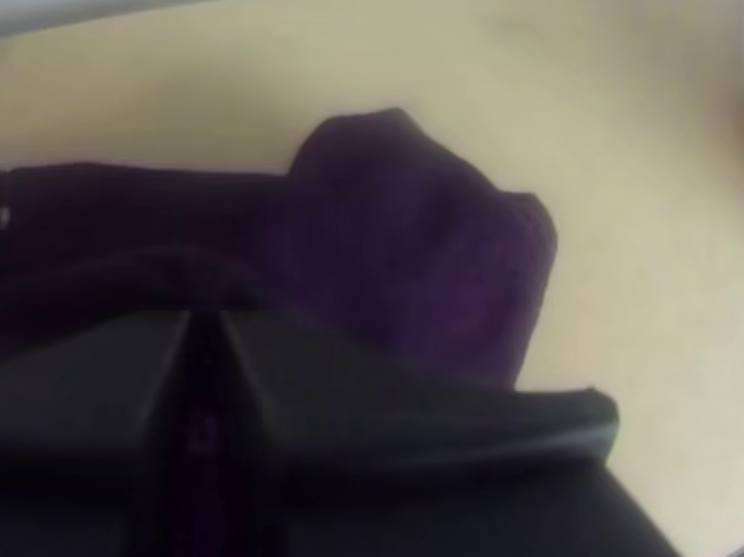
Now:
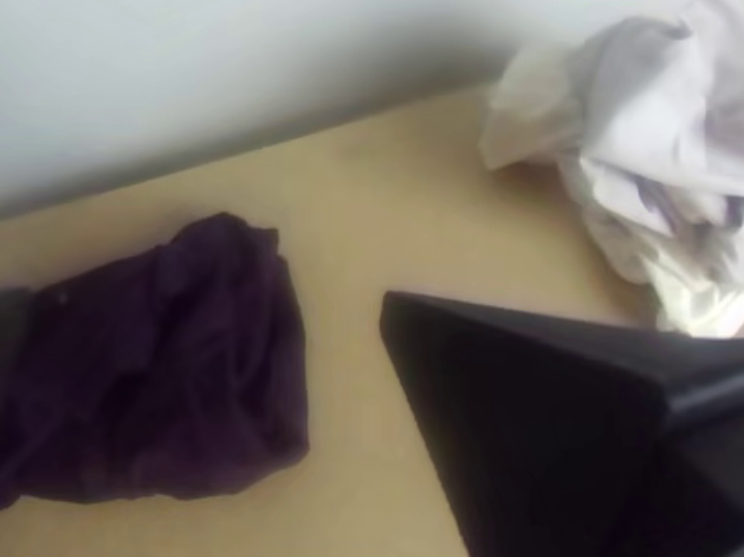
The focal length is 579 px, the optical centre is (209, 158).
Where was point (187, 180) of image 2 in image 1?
[179, 24]
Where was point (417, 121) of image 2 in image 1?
[619, 2]
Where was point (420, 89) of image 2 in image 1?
out of view
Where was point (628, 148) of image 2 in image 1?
out of view
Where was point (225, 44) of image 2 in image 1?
out of view
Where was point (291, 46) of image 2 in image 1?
out of view
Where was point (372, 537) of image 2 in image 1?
out of view
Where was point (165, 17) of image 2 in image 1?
out of view
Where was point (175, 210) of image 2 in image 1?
[149, 78]
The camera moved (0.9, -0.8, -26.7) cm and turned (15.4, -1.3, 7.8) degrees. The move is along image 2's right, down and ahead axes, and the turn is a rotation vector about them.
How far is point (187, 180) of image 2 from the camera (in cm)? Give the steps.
Match in image 1: (179, 24)
Lens distortion: small
Without the rotation = (179, 24) rotated by (-15.4, 1.3, -7.8) degrees = (186, 186)
Disparity in y = 186 - 180 = 6 px, too small to triangulate
Depth: about 58.2 cm
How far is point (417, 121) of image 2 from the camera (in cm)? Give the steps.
Match in image 1: (619, 2)
Lens distortion: too large to triangulate
Depth: about 50.3 cm
